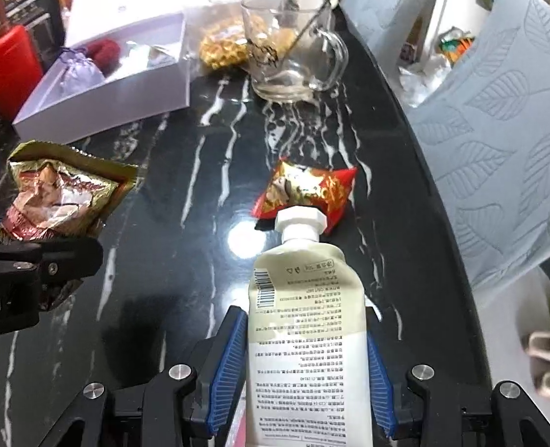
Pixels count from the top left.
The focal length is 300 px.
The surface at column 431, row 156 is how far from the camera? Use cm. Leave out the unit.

49.2

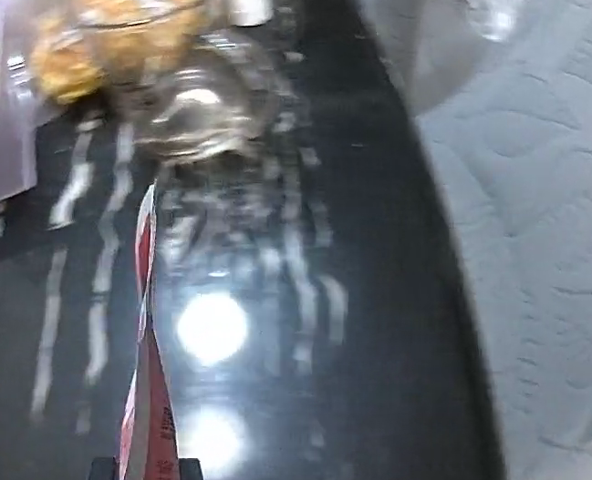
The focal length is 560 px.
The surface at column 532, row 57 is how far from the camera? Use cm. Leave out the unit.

50.0

